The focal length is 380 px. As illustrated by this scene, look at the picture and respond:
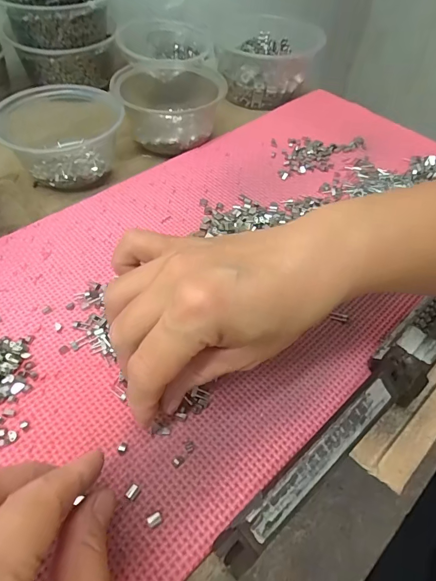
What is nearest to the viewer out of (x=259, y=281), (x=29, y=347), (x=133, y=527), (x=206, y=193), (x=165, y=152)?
(x=259, y=281)

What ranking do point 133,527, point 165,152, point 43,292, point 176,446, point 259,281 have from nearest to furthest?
1. point 259,281
2. point 133,527
3. point 176,446
4. point 43,292
5. point 165,152

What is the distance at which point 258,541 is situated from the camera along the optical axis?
0.192 m

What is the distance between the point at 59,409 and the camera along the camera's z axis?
0.735 feet

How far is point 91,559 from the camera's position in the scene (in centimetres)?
14.4

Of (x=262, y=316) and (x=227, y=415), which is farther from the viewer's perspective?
(x=227, y=415)

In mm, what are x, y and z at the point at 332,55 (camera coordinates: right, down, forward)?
(281, -577, 938)

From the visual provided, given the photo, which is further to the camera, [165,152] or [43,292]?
[165,152]

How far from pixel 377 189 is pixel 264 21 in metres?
0.334

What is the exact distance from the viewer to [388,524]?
210 mm

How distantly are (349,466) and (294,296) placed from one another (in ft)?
0.407

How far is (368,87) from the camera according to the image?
1.039 meters

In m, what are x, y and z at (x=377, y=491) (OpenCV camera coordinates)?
(0.092, 0.115, 0.220)

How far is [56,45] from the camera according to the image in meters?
0.424

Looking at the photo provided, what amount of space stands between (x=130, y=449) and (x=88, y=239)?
0.175 m

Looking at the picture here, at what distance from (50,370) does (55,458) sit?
2.15 inches

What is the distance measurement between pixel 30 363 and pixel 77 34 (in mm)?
382

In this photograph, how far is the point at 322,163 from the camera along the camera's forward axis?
39.4 centimetres

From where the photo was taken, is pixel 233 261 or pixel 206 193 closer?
pixel 233 261

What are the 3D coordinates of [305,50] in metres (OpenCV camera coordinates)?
(0.128, -0.354, 0.561)

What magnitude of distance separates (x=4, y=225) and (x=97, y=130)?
0.184 meters

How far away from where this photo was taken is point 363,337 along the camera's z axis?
0.268 m

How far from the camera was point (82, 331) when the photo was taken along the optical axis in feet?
0.845
